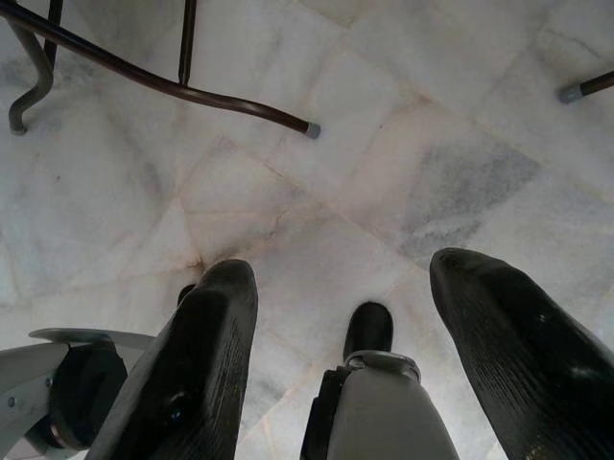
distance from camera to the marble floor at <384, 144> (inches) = 26.9
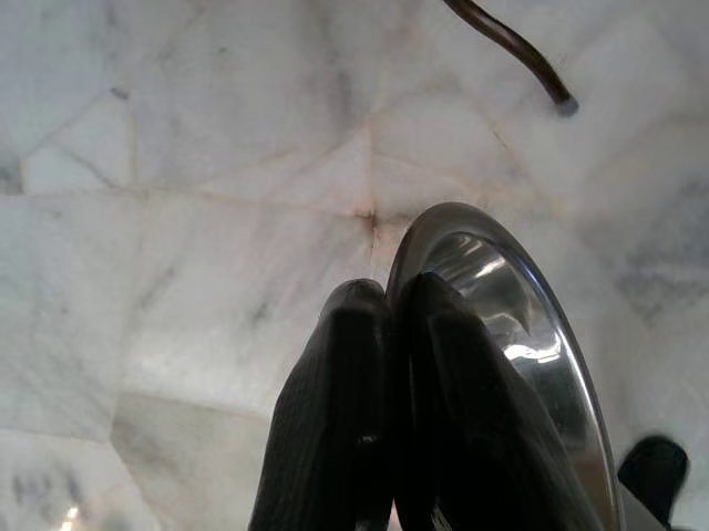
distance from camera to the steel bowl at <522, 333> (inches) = 6.7
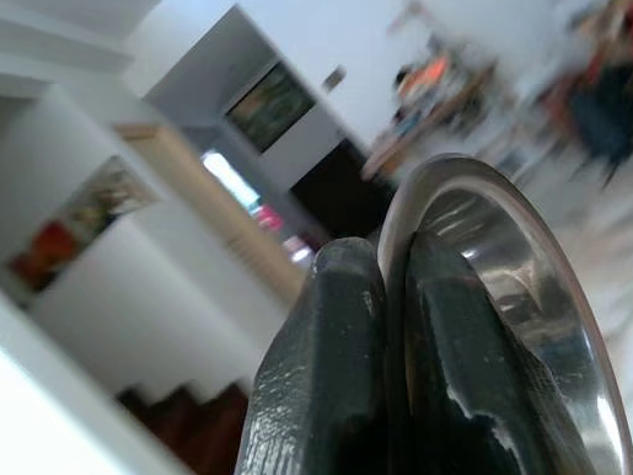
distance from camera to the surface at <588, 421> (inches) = 6.4
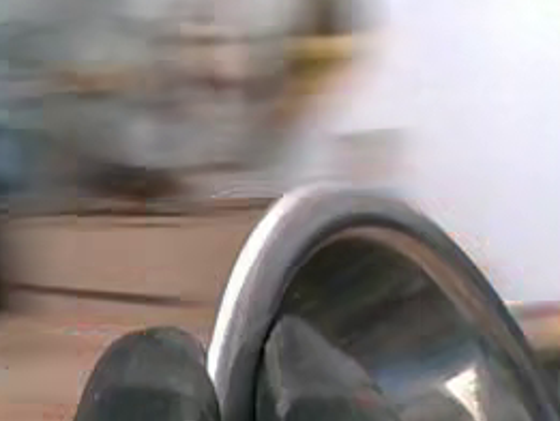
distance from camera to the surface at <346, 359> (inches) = 3.3
